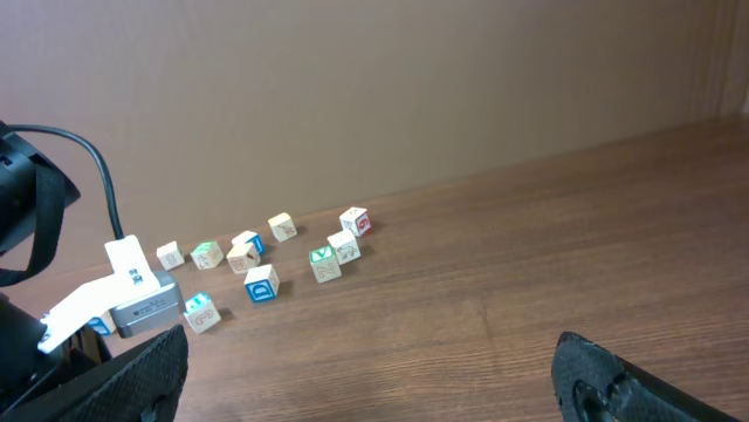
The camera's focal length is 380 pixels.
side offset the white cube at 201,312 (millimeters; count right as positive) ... -192
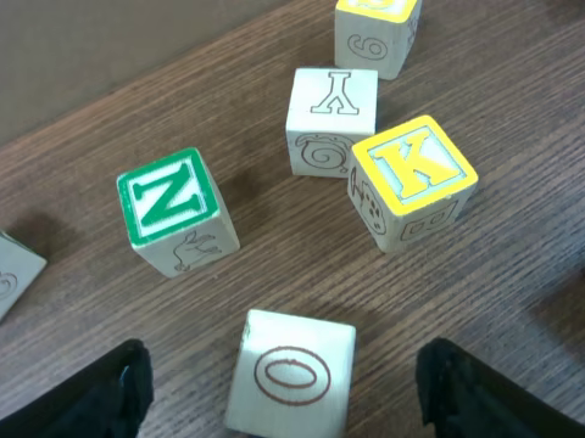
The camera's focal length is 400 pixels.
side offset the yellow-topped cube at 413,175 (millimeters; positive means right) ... 39
